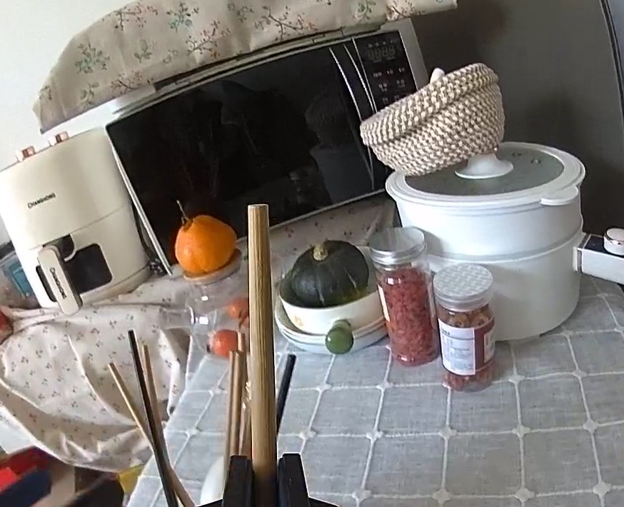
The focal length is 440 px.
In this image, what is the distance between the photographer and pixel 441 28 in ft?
2.466

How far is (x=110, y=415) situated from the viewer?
67.2 cm

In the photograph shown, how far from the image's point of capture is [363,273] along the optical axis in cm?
54.4

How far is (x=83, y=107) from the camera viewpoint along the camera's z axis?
1.611ft

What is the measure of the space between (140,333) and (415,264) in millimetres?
448

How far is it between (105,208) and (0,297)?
0.303 metres

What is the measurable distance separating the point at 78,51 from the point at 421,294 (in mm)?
521

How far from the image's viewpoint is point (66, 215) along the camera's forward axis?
2.051ft

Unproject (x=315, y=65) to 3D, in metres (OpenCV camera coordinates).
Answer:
(0.010, -0.271, 0.588)

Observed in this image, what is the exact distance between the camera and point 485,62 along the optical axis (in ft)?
2.242

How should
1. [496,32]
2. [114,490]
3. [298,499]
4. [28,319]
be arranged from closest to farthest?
[298,499], [114,490], [496,32], [28,319]

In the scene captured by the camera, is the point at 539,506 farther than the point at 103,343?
No

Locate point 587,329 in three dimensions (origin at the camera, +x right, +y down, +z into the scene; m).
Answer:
(0.325, 0.069, 0.440)

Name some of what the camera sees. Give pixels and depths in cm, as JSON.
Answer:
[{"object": "white bowl", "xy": [335, 315], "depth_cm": 49.7}, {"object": "single light wooden chopstick", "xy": [261, 354], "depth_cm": 11.8}, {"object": "white electric pot", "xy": [493, 240], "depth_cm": 40.2}]

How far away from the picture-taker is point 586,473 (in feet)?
0.942

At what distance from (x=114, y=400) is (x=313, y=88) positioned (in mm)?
599

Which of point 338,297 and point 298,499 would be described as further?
point 338,297

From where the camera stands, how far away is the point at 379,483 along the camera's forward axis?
34.8cm
